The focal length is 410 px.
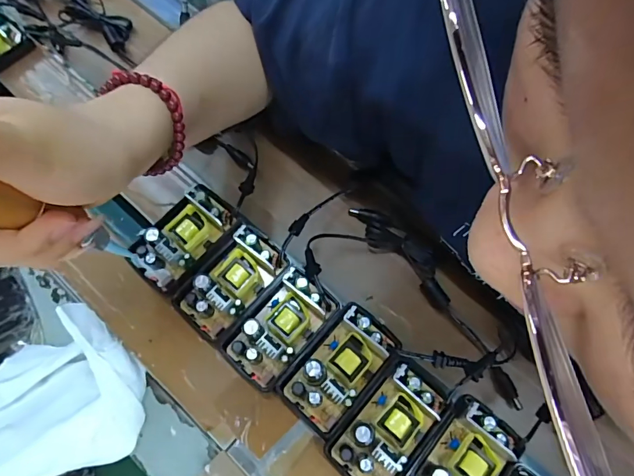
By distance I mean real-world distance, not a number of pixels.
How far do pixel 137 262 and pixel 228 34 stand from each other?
0.181 m

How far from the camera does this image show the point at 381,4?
221 millimetres

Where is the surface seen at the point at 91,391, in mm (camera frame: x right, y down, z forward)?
(-179, 121, 328)

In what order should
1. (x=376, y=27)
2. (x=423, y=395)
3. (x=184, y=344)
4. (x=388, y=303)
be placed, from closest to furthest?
(x=376, y=27)
(x=423, y=395)
(x=184, y=344)
(x=388, y=303)

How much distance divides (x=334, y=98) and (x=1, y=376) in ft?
1.013

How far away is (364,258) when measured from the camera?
0.376 m

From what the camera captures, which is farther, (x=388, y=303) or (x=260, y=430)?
(x=388, y=303)

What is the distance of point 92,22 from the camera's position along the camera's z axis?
454 mm

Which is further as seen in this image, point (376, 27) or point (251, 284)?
point (251, 284)

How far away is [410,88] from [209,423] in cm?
25.0

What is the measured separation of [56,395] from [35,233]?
194mm

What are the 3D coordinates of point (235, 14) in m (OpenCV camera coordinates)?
(-0.064, -0.174, 0.322)

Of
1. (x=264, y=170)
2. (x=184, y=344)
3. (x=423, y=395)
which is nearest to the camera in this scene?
(x=423, y=395)

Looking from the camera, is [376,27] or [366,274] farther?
[366,274]

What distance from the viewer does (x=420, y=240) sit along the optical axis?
0.372 metres

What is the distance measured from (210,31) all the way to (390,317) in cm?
26.4

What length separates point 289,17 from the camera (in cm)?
29.8

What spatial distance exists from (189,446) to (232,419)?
67 mm

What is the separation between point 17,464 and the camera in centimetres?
27.9

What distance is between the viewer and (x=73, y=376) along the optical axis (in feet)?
1.049

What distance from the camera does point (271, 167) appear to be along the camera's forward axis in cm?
41.3

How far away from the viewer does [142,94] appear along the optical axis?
223 millimetres

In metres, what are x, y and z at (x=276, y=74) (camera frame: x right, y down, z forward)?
(-0.031, -0.126, 0.319)
